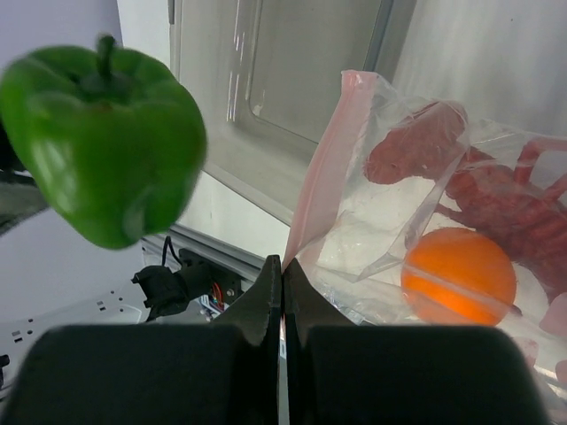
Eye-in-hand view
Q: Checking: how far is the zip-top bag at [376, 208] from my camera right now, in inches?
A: 11
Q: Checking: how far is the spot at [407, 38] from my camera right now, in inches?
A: 13
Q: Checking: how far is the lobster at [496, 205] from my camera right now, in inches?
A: 11
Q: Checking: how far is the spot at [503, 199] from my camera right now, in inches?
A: 11
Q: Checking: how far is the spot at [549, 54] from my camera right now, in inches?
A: 10
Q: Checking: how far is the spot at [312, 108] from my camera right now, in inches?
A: 17
